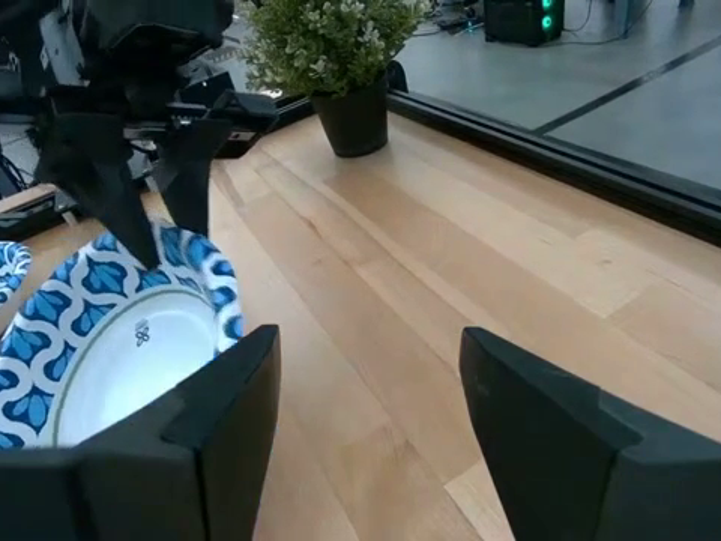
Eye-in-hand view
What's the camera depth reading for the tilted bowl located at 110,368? 28.8 cm
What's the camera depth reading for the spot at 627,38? 313.2 cm
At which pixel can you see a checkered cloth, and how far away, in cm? Can't see any checkered cloth
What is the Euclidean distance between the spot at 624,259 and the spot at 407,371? 16.9 cm
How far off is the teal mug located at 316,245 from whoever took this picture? Not in view
